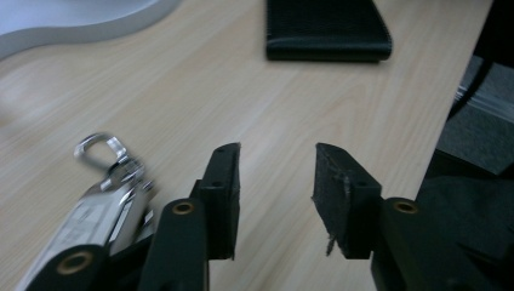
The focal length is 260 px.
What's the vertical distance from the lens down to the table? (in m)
approximately 0.149 meters

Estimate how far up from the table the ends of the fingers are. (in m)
approximately 0.049 meters

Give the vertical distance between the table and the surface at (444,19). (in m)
approximately 0.000 meters

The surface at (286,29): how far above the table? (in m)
approximately 0.015 meters

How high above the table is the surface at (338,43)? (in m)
approximately 0.016 meters

